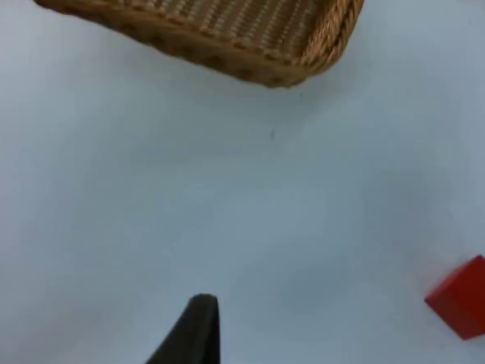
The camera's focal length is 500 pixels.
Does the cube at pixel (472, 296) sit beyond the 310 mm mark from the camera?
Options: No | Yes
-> Yes
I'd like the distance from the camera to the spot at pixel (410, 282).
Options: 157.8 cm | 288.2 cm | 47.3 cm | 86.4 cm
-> 47.3 cm
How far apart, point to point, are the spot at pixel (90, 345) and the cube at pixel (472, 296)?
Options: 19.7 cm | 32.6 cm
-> 32.6 cm
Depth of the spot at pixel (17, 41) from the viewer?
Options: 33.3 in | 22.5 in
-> 22.5 in
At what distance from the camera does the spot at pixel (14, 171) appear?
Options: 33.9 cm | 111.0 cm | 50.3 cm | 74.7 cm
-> 50.3 cm
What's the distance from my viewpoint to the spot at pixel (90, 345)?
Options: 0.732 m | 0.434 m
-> 0.434 m
